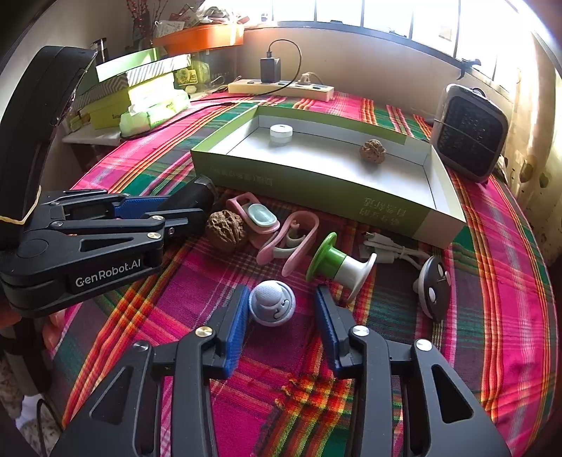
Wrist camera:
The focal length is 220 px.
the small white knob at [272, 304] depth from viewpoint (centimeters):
10
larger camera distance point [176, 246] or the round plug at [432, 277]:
point [176, 246]
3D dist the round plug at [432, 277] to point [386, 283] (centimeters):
3
